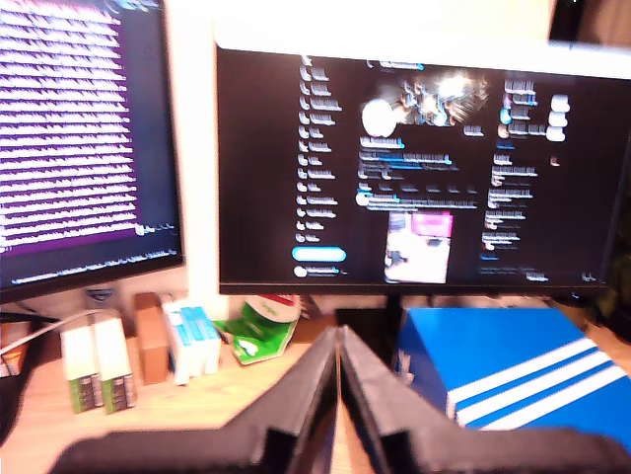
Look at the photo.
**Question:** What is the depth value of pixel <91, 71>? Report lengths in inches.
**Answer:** 19.1 inches

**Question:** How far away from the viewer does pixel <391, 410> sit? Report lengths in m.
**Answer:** 0.084 meters

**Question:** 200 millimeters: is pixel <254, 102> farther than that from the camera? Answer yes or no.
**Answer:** Yes

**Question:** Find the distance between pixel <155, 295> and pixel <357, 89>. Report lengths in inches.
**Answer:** 16.1 inches

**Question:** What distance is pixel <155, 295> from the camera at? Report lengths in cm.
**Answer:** 65.9 centimeters

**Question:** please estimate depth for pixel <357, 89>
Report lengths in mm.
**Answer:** 530 millimeters

